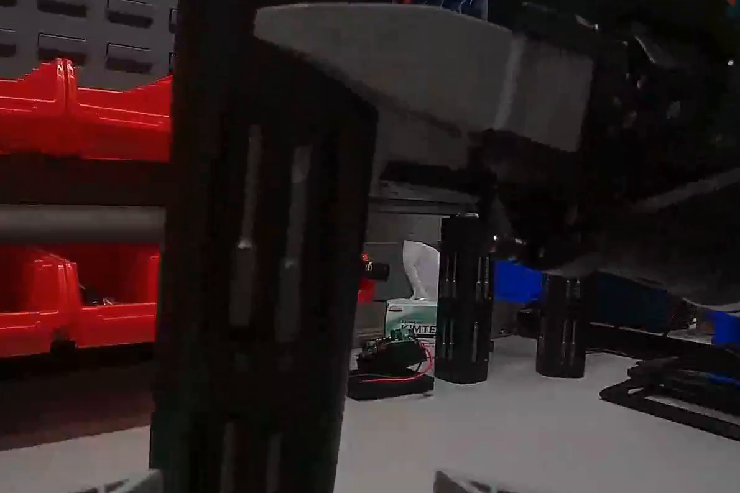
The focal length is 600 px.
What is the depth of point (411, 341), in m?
0.685
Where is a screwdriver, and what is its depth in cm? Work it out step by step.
Position in the image: (245, 342)
Edges: (160, 304), (356, 316)
Size in pixels = √((356 − 160)² + (316 − 304)²) = 196 px
Real size ≈ 5.4 cm
Depth = focal length × real size / size in pixels = 600 × 5.4 / 196 = 16.5 cm
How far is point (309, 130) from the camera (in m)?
0.152
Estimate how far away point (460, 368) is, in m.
0.728
